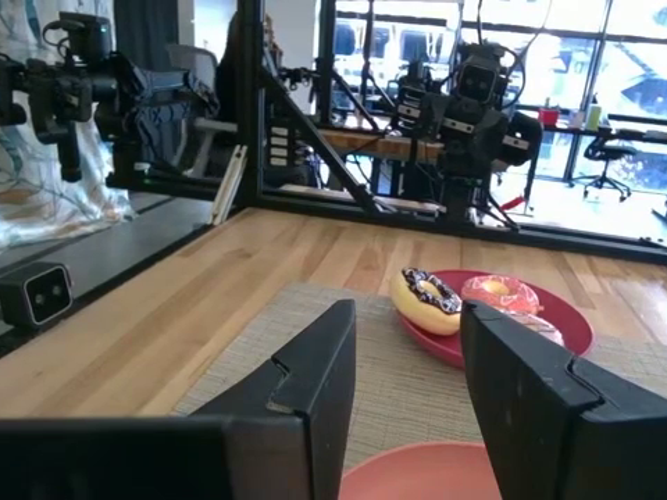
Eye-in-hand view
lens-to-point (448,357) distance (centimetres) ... 39
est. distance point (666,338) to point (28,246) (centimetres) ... 305
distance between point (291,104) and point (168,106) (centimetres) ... 34
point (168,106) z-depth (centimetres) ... 95
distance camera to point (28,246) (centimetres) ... 269
